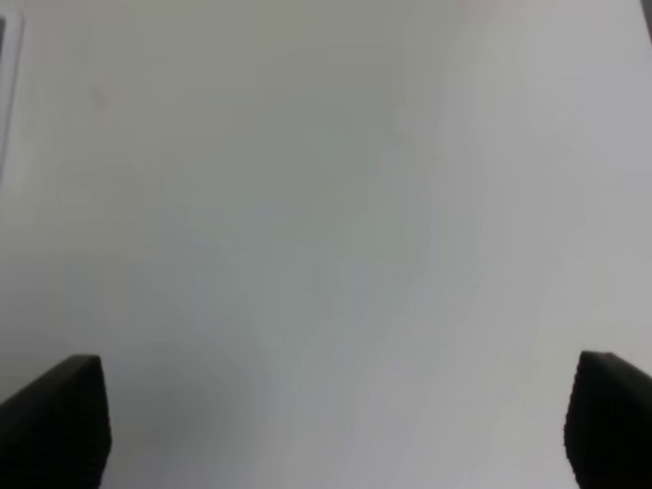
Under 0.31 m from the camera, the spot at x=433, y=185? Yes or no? No
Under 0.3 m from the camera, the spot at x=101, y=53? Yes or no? No
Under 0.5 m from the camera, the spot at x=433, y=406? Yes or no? Yes
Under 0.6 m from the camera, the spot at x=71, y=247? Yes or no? Yes
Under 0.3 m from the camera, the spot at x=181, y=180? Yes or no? No
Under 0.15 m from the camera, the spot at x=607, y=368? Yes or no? Yes
